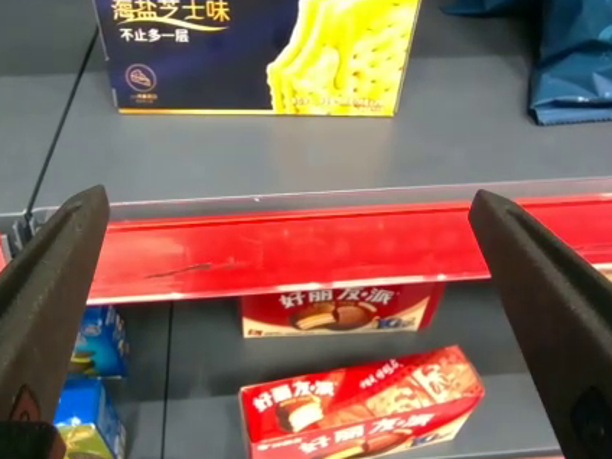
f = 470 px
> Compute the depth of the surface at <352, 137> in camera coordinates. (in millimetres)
253 mm
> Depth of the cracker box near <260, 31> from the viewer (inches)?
9.0 in
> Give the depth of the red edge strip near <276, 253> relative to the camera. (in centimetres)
22.3 cm
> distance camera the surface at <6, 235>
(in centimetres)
20.3 cm
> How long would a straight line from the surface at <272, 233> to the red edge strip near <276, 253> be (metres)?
0.011 m
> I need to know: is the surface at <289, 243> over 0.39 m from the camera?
No
